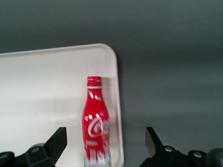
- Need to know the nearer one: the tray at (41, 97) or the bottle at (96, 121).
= bottle
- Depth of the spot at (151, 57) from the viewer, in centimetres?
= 28.7
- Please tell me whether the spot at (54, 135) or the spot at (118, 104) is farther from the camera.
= spot at (118, 104)
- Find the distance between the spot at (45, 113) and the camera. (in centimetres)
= 30.6
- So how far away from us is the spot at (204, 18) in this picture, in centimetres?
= 27.7
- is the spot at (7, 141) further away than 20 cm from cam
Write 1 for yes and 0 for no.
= 1
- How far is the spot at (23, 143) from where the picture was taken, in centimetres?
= 31.2
